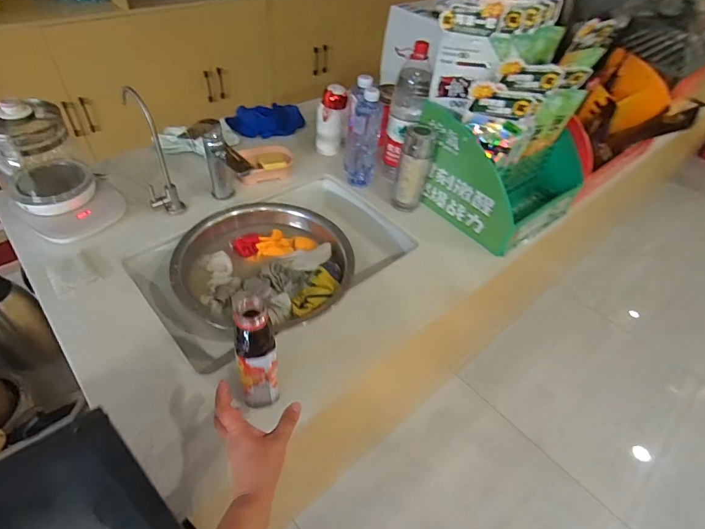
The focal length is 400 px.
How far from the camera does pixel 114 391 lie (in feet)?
1.946

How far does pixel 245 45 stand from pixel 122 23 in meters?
0.497

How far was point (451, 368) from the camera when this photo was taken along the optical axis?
5.452 ft

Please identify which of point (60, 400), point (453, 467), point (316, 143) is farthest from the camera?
point (453, 467)

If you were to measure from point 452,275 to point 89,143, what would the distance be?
1672 mm

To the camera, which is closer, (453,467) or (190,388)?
(190,388)

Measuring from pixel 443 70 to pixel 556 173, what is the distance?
39.9cm

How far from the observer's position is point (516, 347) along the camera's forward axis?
1702mm

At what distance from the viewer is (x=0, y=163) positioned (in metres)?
0.762

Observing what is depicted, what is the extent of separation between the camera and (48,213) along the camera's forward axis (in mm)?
806

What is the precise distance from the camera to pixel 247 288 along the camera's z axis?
793mm

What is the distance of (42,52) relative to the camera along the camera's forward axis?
4.699ft

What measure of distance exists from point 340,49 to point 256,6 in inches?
24.56

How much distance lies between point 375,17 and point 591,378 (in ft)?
7.097

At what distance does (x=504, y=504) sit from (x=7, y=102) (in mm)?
1621

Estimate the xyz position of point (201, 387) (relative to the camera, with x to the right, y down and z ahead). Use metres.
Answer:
(-0.234, 0.191, 0.606)

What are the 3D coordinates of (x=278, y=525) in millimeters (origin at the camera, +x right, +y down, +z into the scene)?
(-214, 755, 1123)

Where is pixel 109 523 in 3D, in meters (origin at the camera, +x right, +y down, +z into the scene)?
(-0.274, 0.292, 0.431)

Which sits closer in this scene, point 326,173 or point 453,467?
point 326,173

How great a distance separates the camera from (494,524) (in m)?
1.227

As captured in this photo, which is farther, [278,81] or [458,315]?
[278,81]

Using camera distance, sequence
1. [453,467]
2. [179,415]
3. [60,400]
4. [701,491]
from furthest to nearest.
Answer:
[701,491] > [453,467] > [60,400] > [179,415]

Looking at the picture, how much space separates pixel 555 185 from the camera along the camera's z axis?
40.26 inches
